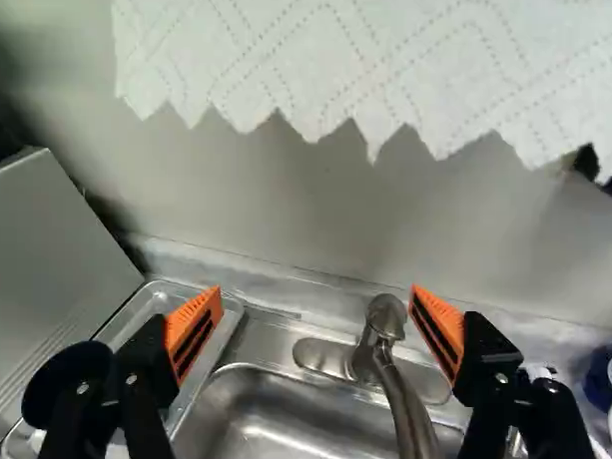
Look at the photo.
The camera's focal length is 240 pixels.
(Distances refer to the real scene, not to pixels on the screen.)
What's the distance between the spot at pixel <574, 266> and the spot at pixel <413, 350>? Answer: 0.263 meters.
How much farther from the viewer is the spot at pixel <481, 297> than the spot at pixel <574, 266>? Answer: 0.079 meters.
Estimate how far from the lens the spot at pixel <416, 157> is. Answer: 0.265 meters.
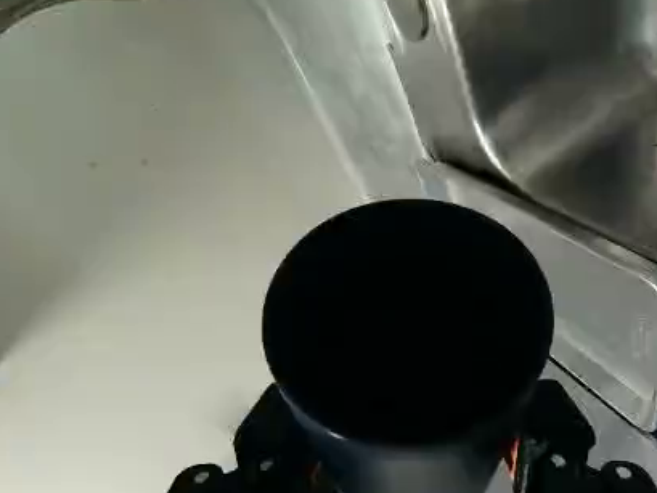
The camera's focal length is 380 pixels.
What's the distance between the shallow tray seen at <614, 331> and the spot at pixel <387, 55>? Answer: 0.358 meters.
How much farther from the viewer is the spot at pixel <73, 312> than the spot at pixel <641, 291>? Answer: 0.233 meters.
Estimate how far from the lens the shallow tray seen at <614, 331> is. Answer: 0.302 meters.
